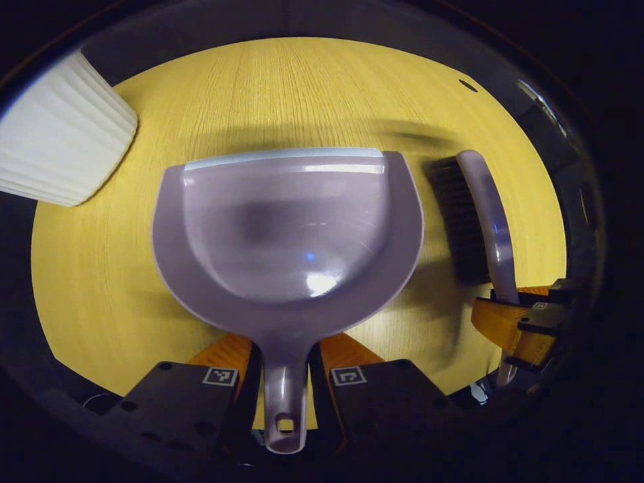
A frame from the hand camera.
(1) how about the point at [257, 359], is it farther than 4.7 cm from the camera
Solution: yes
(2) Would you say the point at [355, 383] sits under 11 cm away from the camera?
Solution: yes
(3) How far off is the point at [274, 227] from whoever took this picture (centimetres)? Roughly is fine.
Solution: Depth: 16 cm.
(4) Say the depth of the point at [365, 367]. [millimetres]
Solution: The depth is 79 mm.
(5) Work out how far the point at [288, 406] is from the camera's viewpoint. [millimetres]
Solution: I'd say 87 mm.
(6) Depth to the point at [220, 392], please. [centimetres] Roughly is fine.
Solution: Approximately 5 cm.
